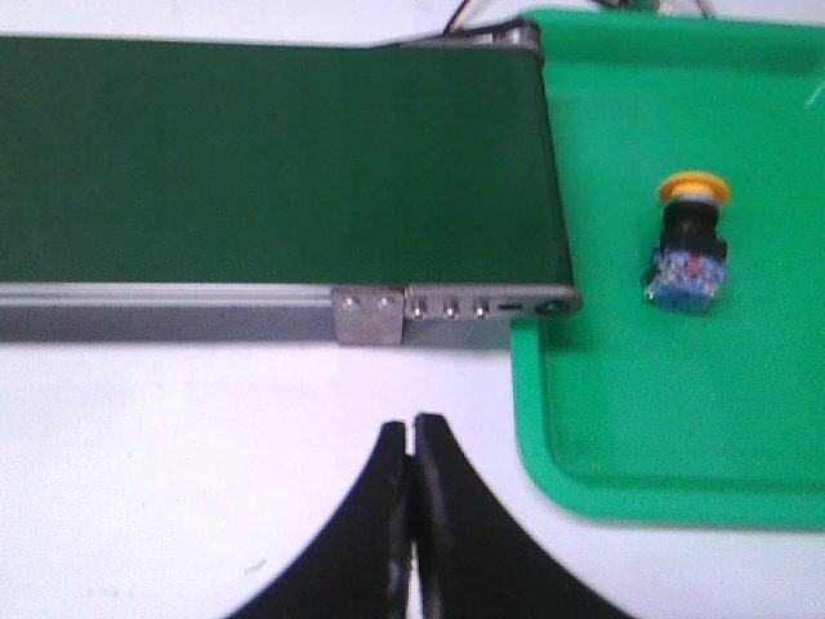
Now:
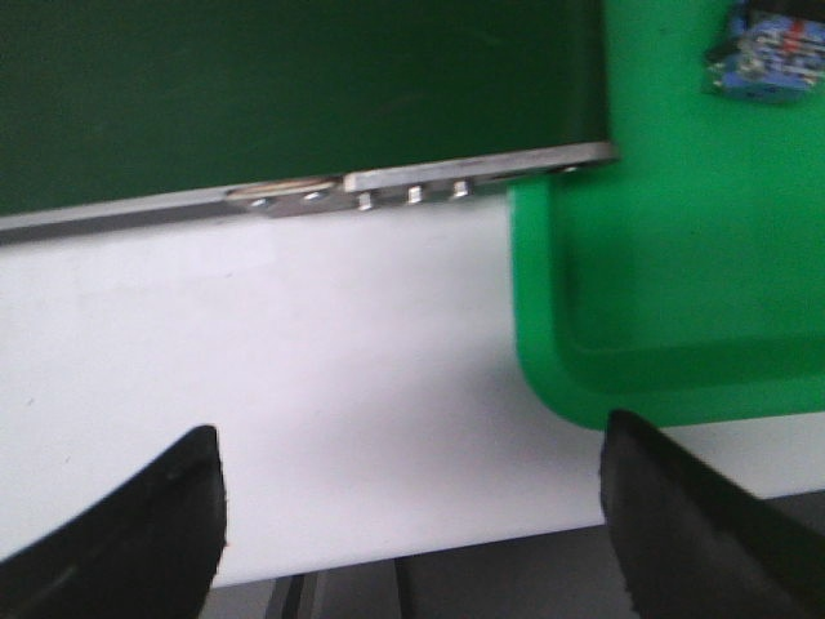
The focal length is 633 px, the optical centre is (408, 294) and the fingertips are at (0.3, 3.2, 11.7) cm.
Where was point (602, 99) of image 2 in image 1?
[569, 266]
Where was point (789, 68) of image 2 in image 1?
[693, 282]
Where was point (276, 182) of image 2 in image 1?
[362, 286]
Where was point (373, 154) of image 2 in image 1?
[425, 277]
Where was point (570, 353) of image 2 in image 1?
[558, 456]
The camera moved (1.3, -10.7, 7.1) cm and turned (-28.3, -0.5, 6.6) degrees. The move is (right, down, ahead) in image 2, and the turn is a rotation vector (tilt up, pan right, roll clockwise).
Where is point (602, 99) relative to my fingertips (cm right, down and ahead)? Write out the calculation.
In image 1: (569, 266)
Lens distortion: small
Without the rotation = (569, 266) rotated by (28.3, 0.5, -6.6) degrees = (578, -108)
Parallax in y = -108 - 99 = -207 px
Pixels from centre = -108 - 294 = -402 px
Depth = (focal length * move down - pixels from centre * move ahead) / parallax = (633 * (-10.7) - (-402) * 7.1) / (-207) = (-6773.1 - (-2854.2)) / (-207) = -3918.9 / (-207) = 18.9 cm
Right of the camera = (x - centre x) * depth / focal length = (602 - 408) * 18.9 / 633 = 5.8 cm
Down from the camera = (y - centre y) * depth / focal length = (99 - 294) * 18.9 / 633 = -5.8 cm
Offset = (right, down, depth) - fingertips = (5.8, -5.8, 18.9) - (0.3, 3.2, 11.7) = (5.5, -9.0, 7.2) cm
Between the fingers? no
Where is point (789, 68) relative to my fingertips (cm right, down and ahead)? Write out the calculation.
In image 1: (693, 282)
Lens distortion: small
Without the rotation = (693, 282) rotated by (28.3, 0.5, -6.6) degrees = (723, -105)
Parallax in y = -105 - 68 = -173 px
Pixels from centre = -105 - 294 = -399 px
Depth = (focal length * move down - pixels from centre * move ahead) / parallax = (633 * (-10.7) - (-399) * 7.1) / (-173) = (-6773.1 - (-2832.9)) / (-173) = -3940.2 / (-173) = 22.8 cm
Right of the camera = (x - centre x) * depth / focal length = (789 - 408) * 22.8 / 633 = 13.7 cm
Down from the camera = (y - centre y) * depth / focal length = (68 - 294) * 22.8 / 633 = -8.1 cm
Offset = (right, down, depth) - fingertips = (13.7, -8.1, 22.8) - (0.3, 3.2, 11.7) = (13.4, -11.3, 11.1) cm
Between the fingers? no
